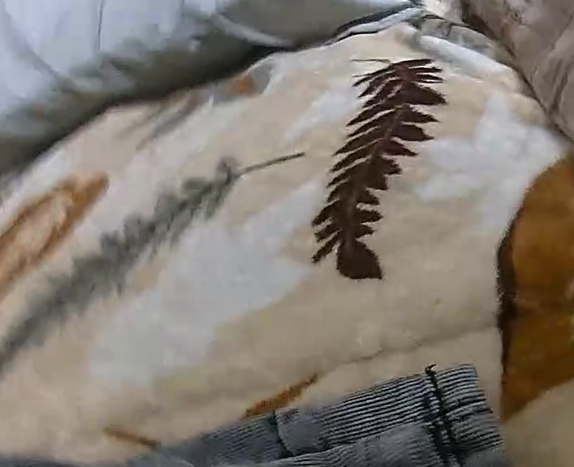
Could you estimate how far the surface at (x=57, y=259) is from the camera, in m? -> 0.308 metres
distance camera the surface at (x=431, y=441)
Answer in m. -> 0.123 metres
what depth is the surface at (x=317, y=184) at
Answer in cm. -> 25.9 centimetres
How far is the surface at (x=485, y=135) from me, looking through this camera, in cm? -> 25.3 centimetres
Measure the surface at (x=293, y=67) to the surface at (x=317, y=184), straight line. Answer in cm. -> 18.0 centimetres
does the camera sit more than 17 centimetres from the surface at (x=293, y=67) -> yes
